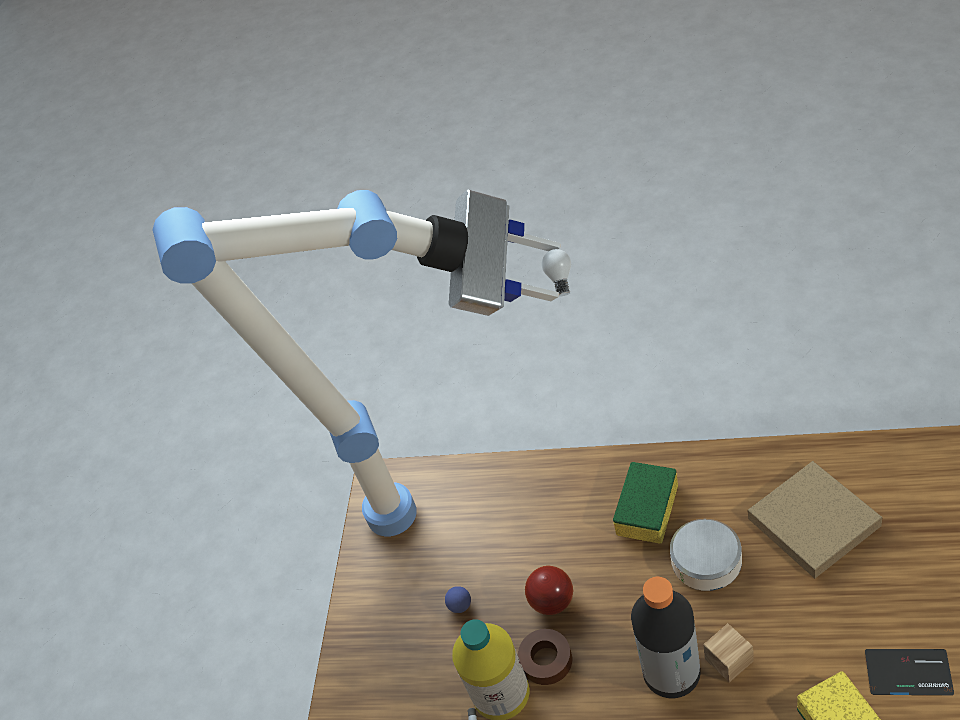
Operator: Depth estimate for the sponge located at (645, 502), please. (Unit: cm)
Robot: 138 centimeters
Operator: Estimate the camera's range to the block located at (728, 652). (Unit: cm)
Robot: 122 centimeters
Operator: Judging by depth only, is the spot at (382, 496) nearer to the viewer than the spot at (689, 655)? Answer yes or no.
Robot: No
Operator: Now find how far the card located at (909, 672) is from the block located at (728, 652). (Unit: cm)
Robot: 20 centimeters
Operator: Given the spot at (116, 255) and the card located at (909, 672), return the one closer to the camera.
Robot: The card located at (909, 672)
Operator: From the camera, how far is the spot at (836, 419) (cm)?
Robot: 249 centimeters
